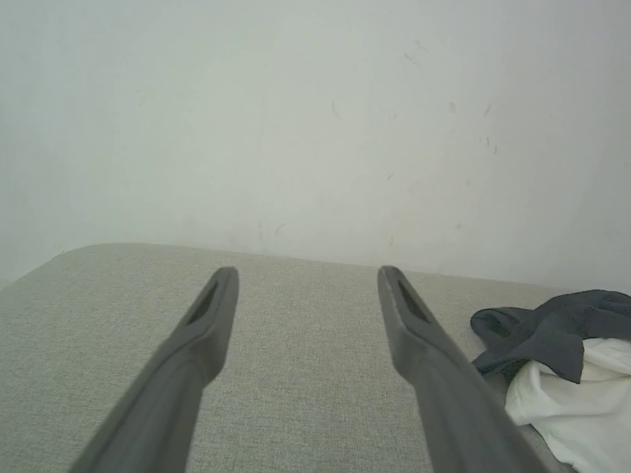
### Estimate the camera's range to the spot at pixel (353, 465).
It's about 23.6 centimetres away.

### Which of the spot at pixel (341, 126) and the spot at pixel (68, 382) is at the front, depth-wise?
The spot at pixel (68, 382) is in front.

### Compute the depth of the spot at pixel (36, 378) in camera coordinates.
Roughly 28.0 centimetres from the viewpoint.

